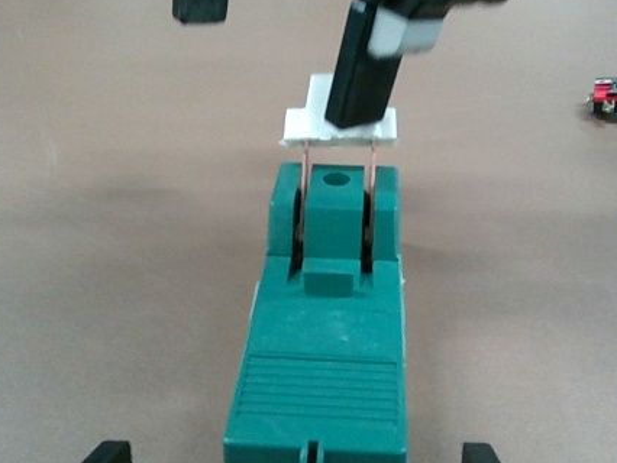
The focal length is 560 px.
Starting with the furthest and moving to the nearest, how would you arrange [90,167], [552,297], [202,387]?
1. [90,167]
2. [552,297]
3. [202,387]

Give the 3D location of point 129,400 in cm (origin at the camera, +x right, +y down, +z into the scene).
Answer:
(-5.5, 5.2, 17.2)

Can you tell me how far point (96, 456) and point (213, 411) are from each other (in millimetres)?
38

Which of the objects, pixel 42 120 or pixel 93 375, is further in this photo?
pixel 42 120

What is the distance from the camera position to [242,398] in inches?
5.33

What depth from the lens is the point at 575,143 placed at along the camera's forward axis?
0.30 metres

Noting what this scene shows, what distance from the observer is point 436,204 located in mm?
259

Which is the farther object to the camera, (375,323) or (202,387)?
(202,387)

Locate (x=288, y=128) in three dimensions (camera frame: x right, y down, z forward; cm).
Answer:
(-0.7, -3.6, 19.7)

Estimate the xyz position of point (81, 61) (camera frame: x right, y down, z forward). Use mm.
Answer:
(-165, -123, 422)

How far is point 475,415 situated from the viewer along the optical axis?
16.4 centimetres

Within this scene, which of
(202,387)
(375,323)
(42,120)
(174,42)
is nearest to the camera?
(375,323)

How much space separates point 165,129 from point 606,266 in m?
0.24

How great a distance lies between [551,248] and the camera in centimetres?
23.0

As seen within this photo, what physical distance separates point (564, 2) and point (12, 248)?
0.53m

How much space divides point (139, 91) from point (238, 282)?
207mm

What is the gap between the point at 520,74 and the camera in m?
0.39

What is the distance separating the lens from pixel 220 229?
24.6cm

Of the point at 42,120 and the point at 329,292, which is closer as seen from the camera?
the point at 329,292

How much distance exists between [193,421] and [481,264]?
126 mm

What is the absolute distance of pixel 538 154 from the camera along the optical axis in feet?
0.97

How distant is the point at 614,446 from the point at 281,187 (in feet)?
0.41

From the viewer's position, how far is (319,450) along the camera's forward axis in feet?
0.41
